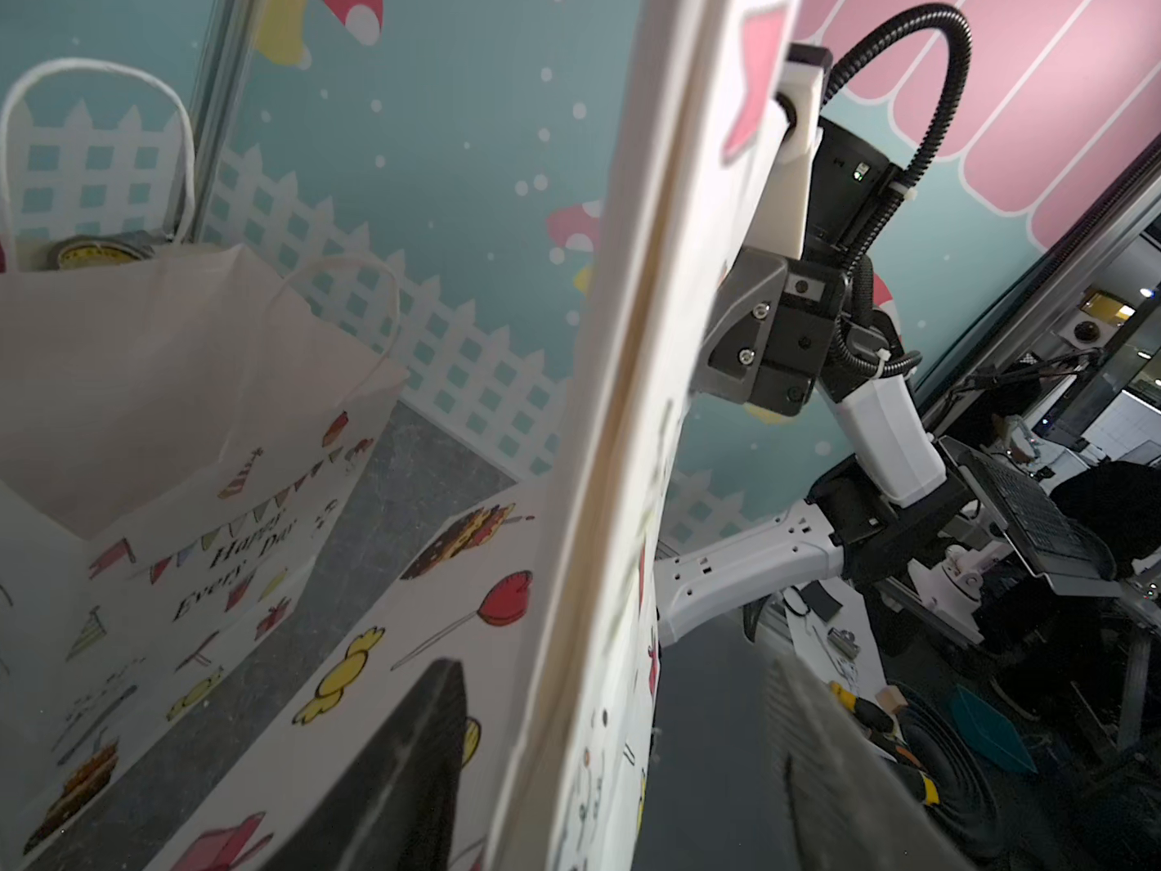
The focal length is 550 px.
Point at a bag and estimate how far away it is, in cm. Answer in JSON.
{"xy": [95, 445], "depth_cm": 34.9}
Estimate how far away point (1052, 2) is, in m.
0.55
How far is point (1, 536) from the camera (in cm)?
20.1
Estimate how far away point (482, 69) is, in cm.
68.1
